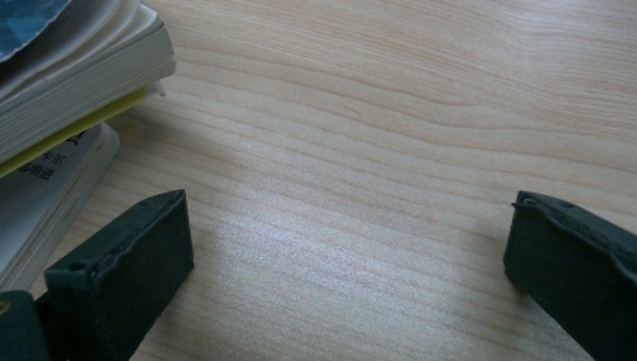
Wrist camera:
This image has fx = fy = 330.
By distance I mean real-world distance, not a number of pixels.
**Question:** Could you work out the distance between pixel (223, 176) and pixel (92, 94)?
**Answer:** 4.4cm

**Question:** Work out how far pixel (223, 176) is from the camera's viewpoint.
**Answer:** 10.9cm

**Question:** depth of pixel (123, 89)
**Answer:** 8.0cm

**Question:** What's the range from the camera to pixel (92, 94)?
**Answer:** 7.4cm

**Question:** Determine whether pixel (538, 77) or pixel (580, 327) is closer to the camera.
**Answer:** pixel (580, 327)

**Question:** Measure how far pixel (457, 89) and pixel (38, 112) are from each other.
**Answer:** 12.7cm

